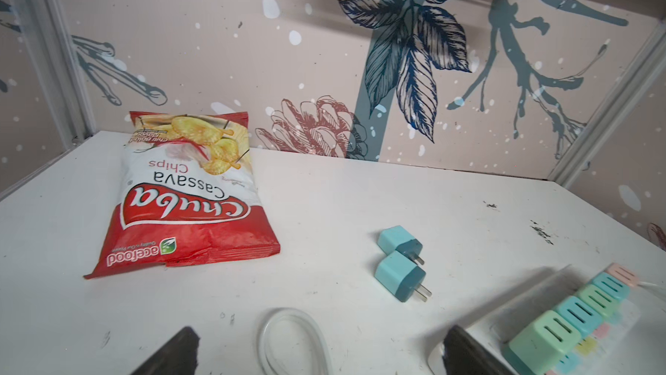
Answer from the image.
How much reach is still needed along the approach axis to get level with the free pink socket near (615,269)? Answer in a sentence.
Measured along the approach axis, the fingertips are short of the free pink socket near (615,269) by 15.3 centimetres.
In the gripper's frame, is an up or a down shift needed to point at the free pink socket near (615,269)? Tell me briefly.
It's down.
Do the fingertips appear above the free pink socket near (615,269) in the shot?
No.
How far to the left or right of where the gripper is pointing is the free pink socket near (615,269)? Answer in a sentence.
Measured sideways from the fingers, the position of the free pink socket near (615,269) is 34.2 centimetres right.
